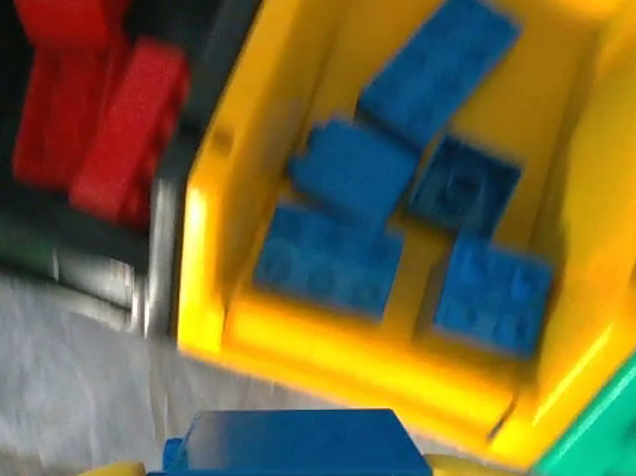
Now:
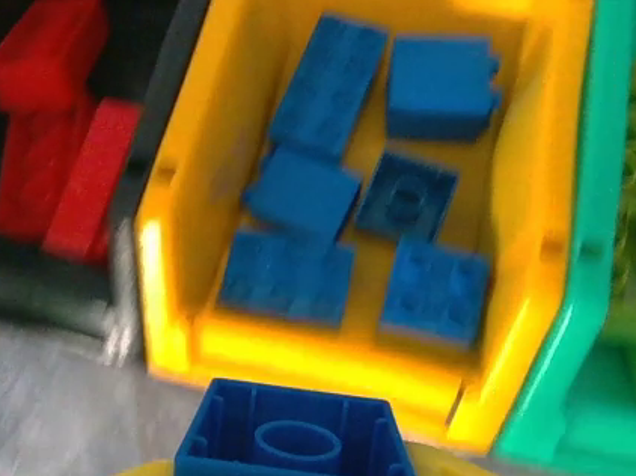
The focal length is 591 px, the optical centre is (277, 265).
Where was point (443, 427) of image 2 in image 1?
[484, 440]
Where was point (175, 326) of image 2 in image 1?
[209, 303]
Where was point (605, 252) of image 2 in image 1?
out of view
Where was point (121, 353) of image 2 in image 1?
[145, 324]
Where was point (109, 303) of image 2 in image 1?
[138, 271]
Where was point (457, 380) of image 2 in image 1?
[507, 395]
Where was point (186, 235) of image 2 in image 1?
[234, 210]
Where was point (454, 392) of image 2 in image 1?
[503, 407]
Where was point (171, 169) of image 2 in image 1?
[227, 136]
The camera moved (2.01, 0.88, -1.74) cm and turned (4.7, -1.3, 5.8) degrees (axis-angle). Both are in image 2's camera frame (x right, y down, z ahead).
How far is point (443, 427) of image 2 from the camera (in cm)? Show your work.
Same point in image 1: (484, 440)
Lens distortion: small
Without the rotation = (484, 440) rotated by (-4.7, 1.3, -5.8) degrees = (525, 472)
Disparity in x = 525 - 443 = 82 px
Pixels from centre = 525 - 277 = 248 px
Depth = (focal length * move right - pixels from centre * move ahead) / disparity = (591 * 2.01 - 248 * (-1.74)) / 82 = (1187.91 - (-431.52)) / 82 = 1619.43 / 82 = 19.7 cm
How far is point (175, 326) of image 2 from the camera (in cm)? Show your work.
Same point in image 1: (209, 303)
Lens distortion: small
Without the rotation = (209, 303) rotated by (-4.7, 1.3, -5.8) degrees = (229, 358)
Disparity in x = 229 - 175 = 54 px
Pixels from centre = 229 - 277 = -48 px
Depth = (focal length * move right - pixels from centre * move ahead) / disparity = (591 * 2.01 - (-48) * (-1.74)) / 54 = (1187.91 - 83.52) / 54 = 1104.39 / 54 = 20.5 cm
